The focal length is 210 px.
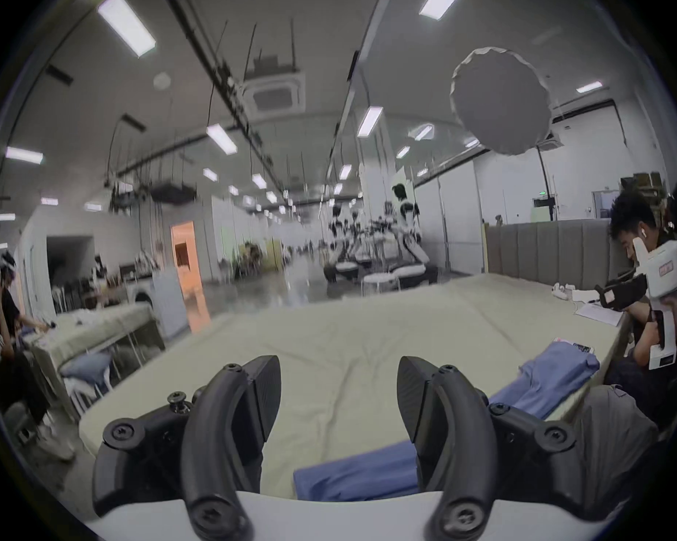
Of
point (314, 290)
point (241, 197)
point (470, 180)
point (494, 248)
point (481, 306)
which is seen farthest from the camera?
point (241, 197)

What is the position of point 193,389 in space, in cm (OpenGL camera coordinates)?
(-42.4, -34.9, -44.6)

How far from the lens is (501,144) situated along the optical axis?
104.2cm

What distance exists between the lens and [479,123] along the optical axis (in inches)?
42.18

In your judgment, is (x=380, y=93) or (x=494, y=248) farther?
(x=380, y=93)

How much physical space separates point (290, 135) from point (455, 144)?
739.3cm

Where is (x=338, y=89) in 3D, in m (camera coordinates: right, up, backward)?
(-0.004, 5.162, -4.424)

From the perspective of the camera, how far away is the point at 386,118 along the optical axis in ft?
20.494

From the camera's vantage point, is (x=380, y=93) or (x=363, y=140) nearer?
(x=380, y=93)

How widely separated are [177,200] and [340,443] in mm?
8155

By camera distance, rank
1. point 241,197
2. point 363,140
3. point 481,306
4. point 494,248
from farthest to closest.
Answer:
point 241,197 > point 363,140 > point 494,248 > point 481,306

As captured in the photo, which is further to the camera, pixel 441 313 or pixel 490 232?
pixel 490 232

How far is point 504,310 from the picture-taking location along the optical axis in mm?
681

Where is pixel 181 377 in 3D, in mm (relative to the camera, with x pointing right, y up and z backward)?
(-520, -356, -500)

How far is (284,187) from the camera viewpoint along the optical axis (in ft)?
27.037

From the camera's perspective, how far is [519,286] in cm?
88.6

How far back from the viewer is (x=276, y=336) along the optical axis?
82.6 centimetres

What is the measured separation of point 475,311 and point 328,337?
24.33 inches

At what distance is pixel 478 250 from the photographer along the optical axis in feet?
8.825

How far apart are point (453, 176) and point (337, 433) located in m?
3.716

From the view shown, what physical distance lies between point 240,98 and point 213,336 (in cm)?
341.2

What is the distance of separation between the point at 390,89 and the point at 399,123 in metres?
2.161

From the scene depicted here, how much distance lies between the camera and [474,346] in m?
0.510
